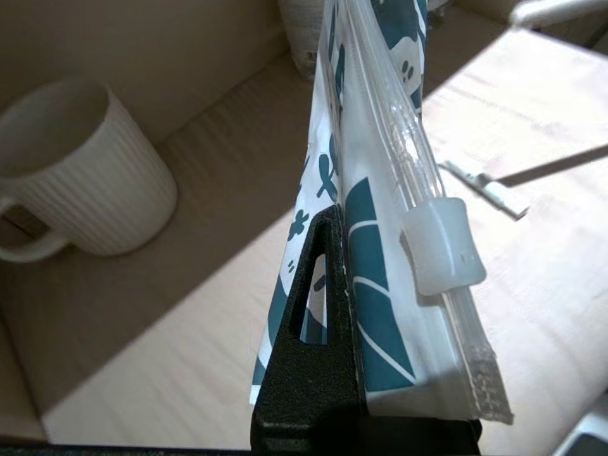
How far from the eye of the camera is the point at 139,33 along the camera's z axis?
0.315 metres

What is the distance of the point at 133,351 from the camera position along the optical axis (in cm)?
25.5

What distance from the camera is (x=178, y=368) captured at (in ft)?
0.797

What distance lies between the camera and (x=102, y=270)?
0.298 metres

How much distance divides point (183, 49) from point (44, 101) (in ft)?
0.376

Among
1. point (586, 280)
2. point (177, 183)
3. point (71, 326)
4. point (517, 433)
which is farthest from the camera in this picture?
point (177, 183)

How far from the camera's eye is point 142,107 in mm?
344

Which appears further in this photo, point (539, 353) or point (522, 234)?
point (522, 234)

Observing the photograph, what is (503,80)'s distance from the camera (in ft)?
1.052

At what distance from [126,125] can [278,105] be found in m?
0.139

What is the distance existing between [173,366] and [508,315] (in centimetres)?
19.5

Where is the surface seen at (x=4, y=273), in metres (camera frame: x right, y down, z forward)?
(-0.229, 0.035, 0.316)

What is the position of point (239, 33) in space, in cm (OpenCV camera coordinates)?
(-5.6, -17.0, 36.5)

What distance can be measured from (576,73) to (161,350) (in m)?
0.355

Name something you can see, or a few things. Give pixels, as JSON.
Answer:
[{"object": "soft translucent slider", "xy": [443, 244]}]

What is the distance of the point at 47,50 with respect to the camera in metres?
0.284

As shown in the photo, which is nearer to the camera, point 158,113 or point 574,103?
point 574,103

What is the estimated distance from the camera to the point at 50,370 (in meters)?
0.259
